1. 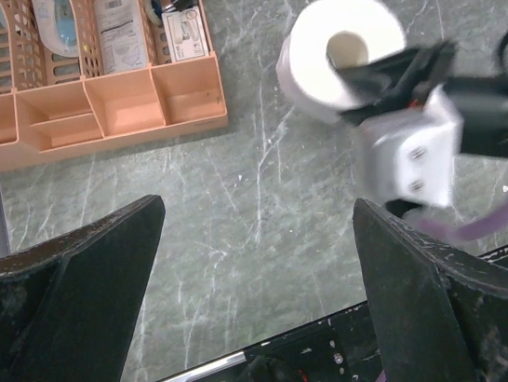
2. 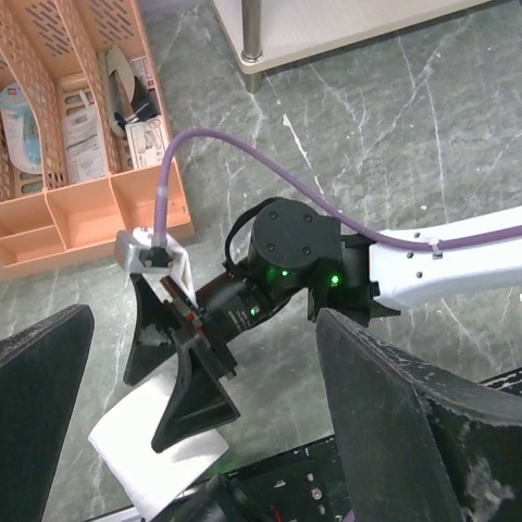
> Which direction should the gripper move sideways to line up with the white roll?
Left
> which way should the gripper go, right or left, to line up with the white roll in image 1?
Right
